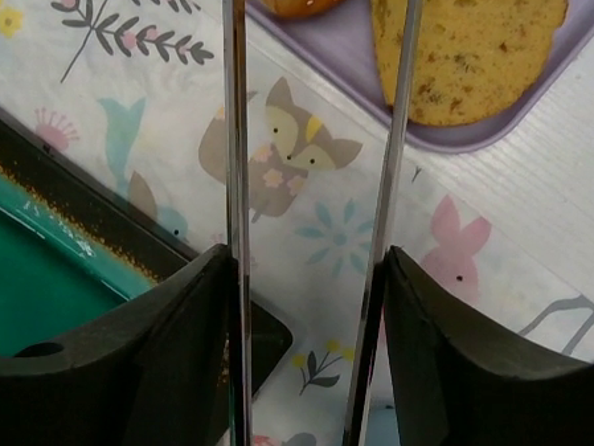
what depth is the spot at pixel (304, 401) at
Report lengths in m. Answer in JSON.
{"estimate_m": 0.262}
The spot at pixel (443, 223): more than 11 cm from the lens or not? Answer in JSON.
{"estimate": true}
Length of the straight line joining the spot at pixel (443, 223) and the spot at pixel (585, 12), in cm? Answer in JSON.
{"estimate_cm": 10.9}
